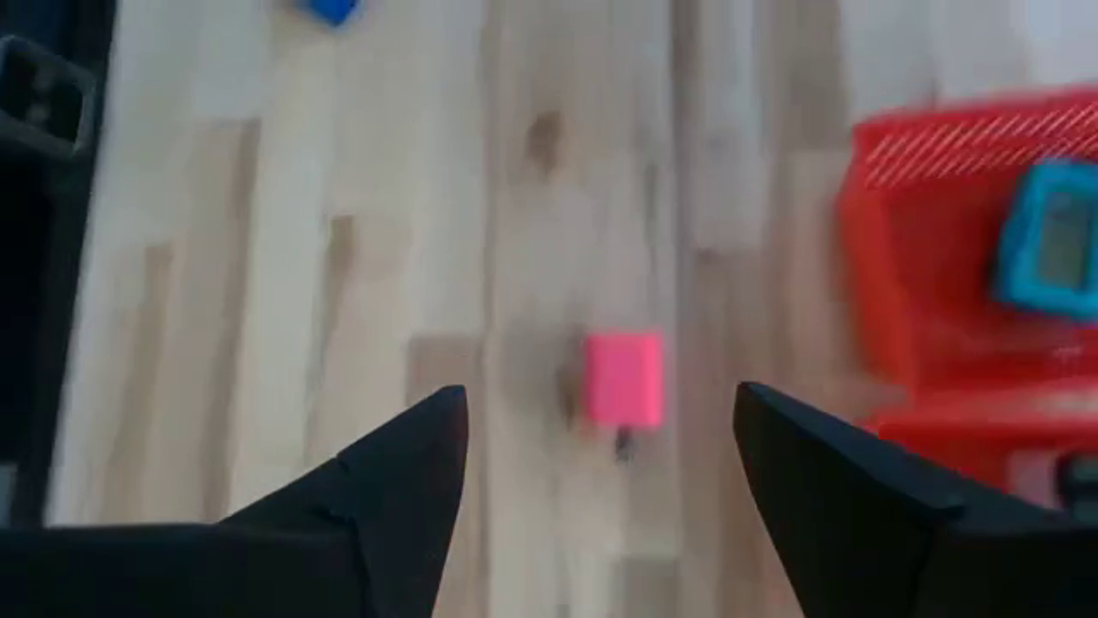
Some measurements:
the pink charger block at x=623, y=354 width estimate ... 3.2 cm
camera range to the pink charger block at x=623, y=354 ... 23.0 cm
